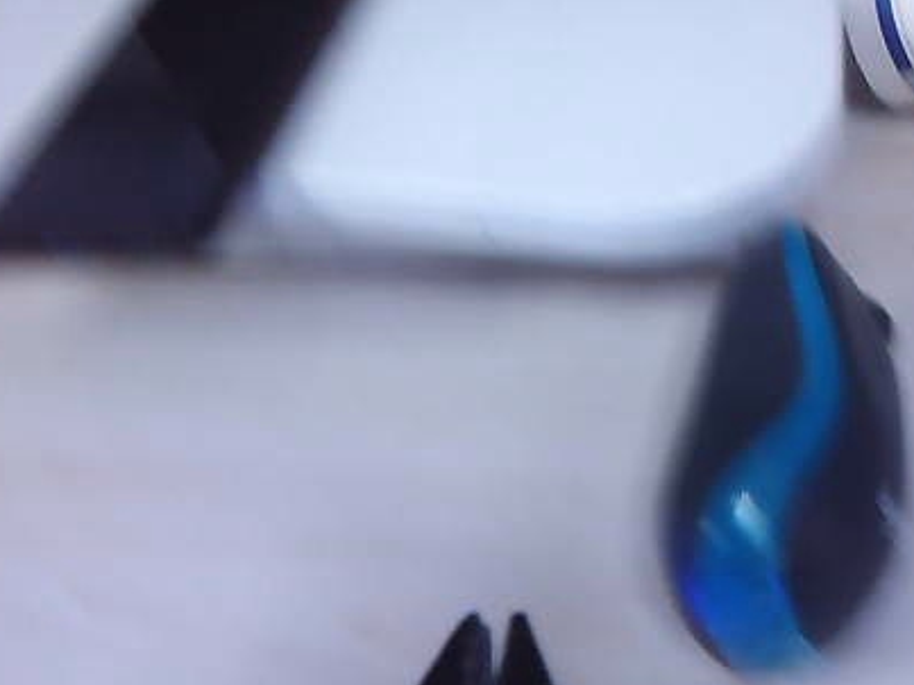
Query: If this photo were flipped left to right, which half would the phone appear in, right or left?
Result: right
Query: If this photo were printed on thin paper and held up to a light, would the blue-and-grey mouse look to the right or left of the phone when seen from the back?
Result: left
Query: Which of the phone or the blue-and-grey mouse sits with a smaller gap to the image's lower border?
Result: the blue-and-grey mouse
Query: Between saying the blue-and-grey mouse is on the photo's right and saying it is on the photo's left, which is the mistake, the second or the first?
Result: the second
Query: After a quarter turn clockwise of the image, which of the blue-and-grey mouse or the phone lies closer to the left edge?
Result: the blue-and-grey mouse
